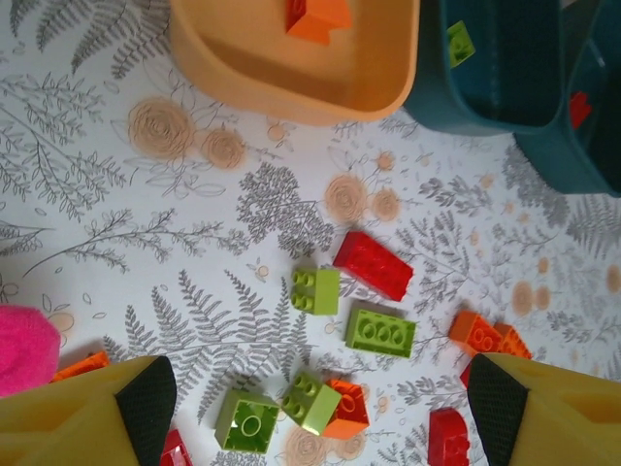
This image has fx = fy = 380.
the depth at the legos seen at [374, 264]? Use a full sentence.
The legos seen at [374, 264] sits 299 millimetres from the camera.
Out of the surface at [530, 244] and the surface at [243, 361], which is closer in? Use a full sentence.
Comparing how far the surface at [530, 244] and the surface at [243, 361] are from the camera, the nearer is the surface at [243, 361].
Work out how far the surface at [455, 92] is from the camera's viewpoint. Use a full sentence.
The surface at [455, 92] sits 280 millimetres from the camera.
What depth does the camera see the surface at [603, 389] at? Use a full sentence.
From the lens, the surface at [603, 389] is about 69 millimetres away.
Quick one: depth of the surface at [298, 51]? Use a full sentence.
The depth of the surface at [298, 51] is 286 millimetres.
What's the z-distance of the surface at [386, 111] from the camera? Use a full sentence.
The estimated depth of the surface at [386, 111] from the camera is 247 millimetres.
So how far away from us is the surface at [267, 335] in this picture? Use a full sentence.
Looking through the camera, the surface at [267, 335] is about 274 millimetres away.
